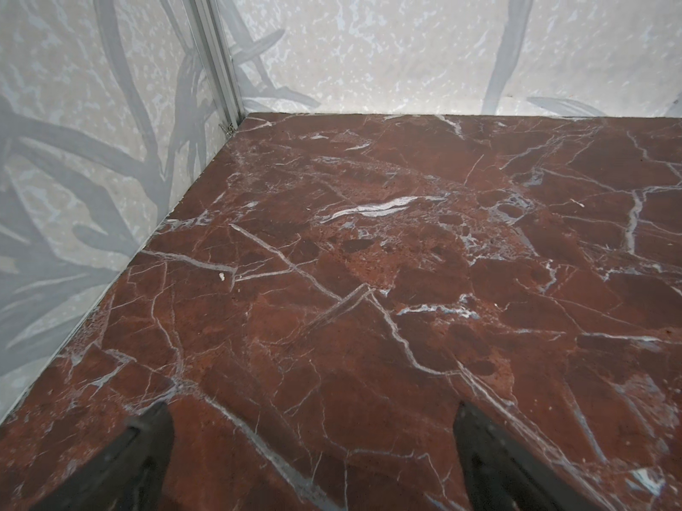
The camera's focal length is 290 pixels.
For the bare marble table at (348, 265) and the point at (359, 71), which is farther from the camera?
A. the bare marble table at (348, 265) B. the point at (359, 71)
B
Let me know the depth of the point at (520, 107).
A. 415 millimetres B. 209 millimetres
A
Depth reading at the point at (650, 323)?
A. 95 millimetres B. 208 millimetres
B
